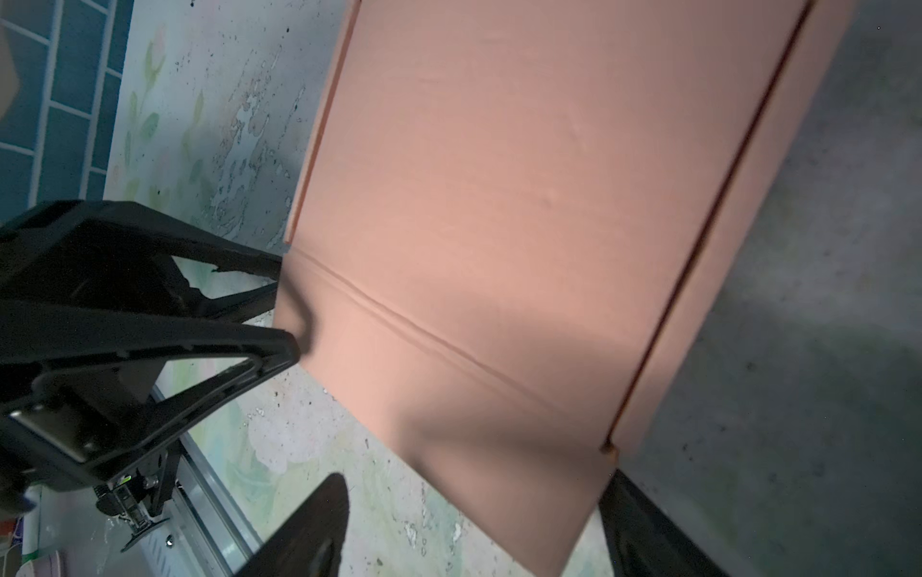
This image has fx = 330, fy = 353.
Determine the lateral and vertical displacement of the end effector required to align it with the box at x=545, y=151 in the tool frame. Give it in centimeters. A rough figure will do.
Right: 2 cm; up: 8 cm
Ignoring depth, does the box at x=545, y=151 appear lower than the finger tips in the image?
No
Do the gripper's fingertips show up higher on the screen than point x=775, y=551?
Yes
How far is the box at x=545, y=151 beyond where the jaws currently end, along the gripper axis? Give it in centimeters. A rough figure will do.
3 cm
